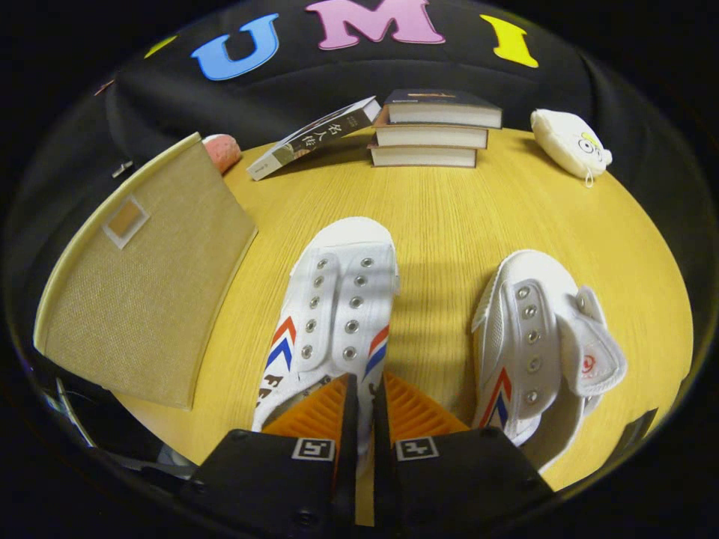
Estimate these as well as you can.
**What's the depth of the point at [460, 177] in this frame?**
Looks like 32.0 cm.

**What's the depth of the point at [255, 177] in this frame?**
Looks like 43.1 cm.

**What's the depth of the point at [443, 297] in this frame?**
Looks like 19.9 cm.

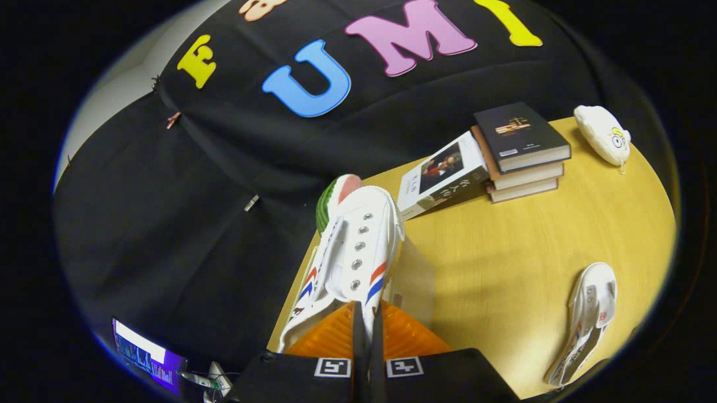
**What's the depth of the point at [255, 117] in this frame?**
Looks like 80.1 cm.

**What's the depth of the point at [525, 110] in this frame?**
Looks like 39.7 cm.

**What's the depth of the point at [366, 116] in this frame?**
Looks like 74.8 cm.

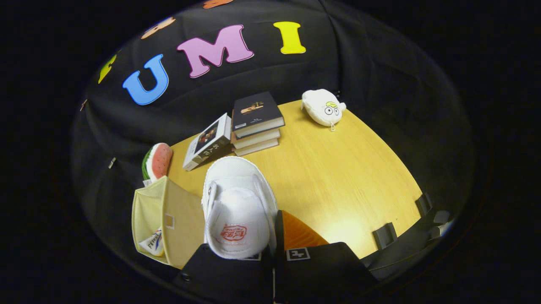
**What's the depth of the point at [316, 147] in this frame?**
Looks like 46.4 cm.

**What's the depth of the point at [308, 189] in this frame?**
Looks like 36.8 cm.

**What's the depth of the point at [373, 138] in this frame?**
Looks like 42.1 cm.

